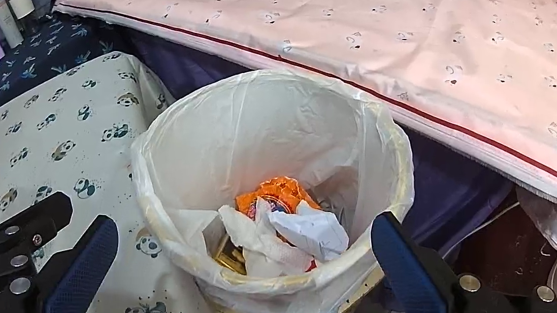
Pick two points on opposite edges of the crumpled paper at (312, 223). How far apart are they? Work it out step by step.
Actual span ≈ 4.9 cm
Endpoints: (294, 245), (324, 211)
Span in the image = √((324 - 294)² + (245 - 211)²) = 45 px
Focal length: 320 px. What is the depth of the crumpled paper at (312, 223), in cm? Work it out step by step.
Distance from the camera = focal length × actual span / span in the image = 320 × 4.9 / 45 = 34.8 cm
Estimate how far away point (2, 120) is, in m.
0.447
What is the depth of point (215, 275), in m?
0.200
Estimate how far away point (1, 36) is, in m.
0.817
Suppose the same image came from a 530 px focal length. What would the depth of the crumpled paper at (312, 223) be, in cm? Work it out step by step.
Distance from the camera = focal length × actual span / span in the image = 530 × 4.9 / 45 = 57.7 cm
